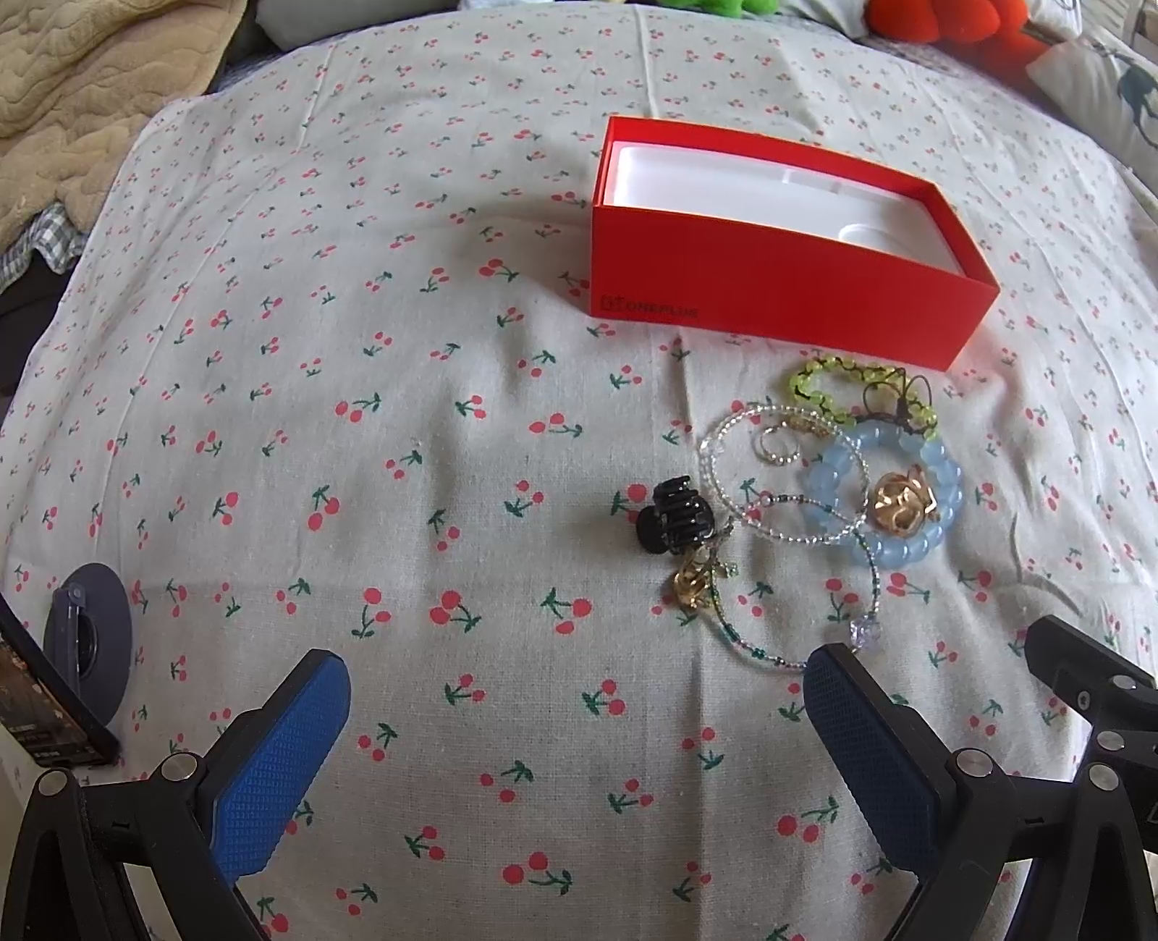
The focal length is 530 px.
If you set the red box at (x=689, y=266) next to the black hair clip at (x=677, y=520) on a table, which would be smaller? The black hair clip.
Considering only the vertical axis of the image, is the red box at (x=689, y=266) down or up from the gold charm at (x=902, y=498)? Up.
To put the red box at (x=689, y=266) at the black hair clip, which way in the frame must it move? Answer with up or down. Down.
Toward which side of the frame must the black hair clip be moved to get to the gold charm? Say left or right. Right.
Keeping the gold charm where it is, which way must the red box at (x=689, y=266) be moved to reach it, right or left? Right.
